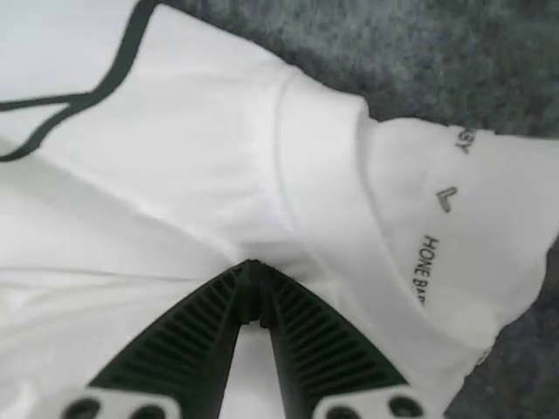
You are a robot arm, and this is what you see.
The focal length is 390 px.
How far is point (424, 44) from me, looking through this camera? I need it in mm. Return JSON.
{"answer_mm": 113}
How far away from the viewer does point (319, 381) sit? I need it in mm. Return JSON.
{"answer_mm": 84}
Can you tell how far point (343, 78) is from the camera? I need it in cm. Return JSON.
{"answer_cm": 11.4}
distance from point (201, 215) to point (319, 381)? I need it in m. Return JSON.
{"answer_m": 0.064}
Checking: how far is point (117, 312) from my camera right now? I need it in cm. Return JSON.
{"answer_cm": 12.8}
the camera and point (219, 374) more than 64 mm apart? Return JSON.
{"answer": true}
